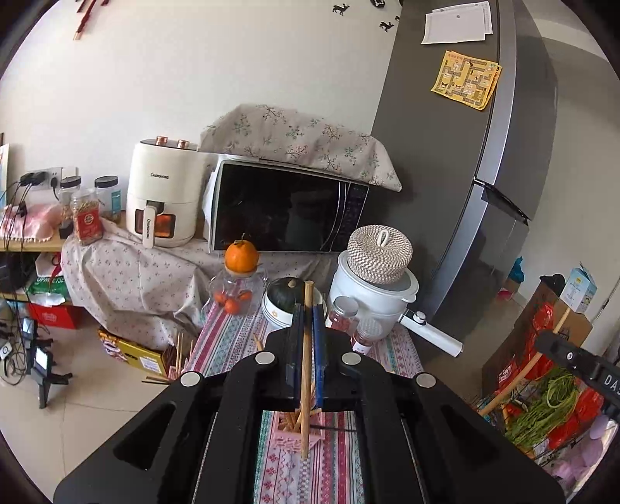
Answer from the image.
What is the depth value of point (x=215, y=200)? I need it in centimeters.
Close to 56.4 cm.

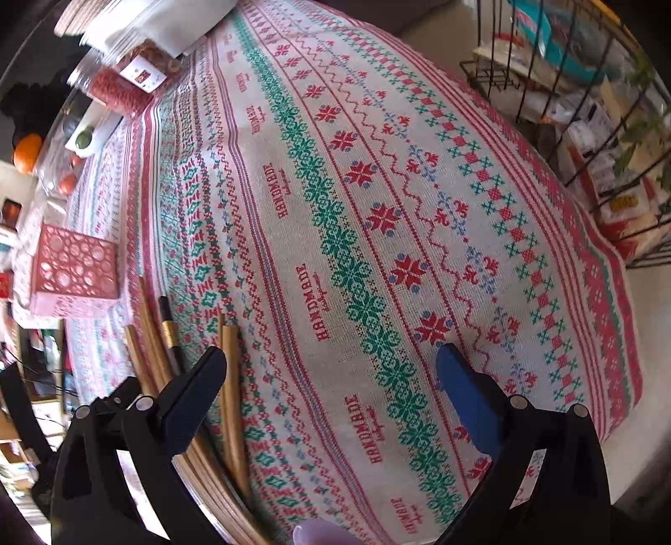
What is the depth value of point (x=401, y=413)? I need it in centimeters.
Close to 12.1 cm.

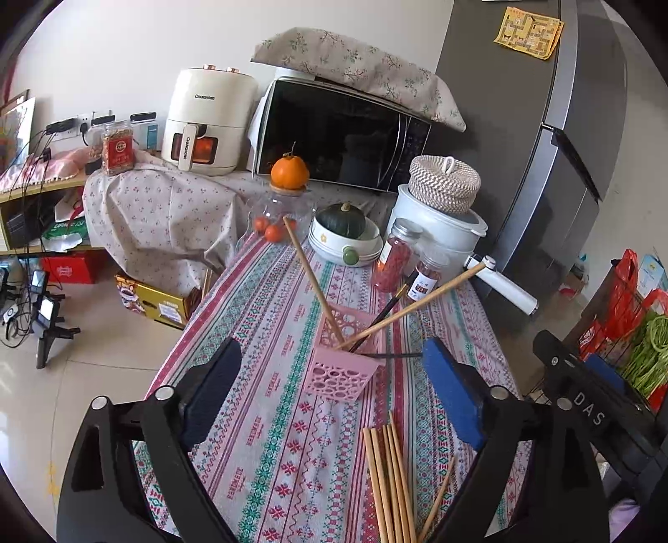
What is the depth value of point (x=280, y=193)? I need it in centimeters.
Close to 53.0 cm.

